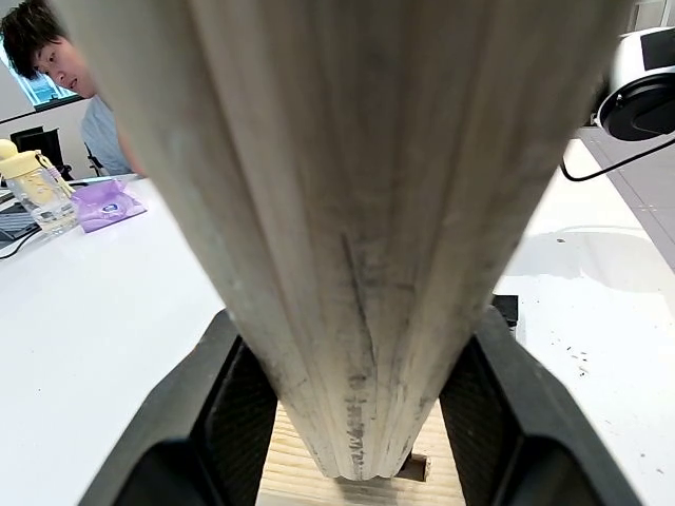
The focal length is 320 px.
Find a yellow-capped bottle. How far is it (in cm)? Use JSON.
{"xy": [37, 185], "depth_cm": 61.0}
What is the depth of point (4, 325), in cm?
41.1
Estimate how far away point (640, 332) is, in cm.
24.0
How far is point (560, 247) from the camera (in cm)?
33.3
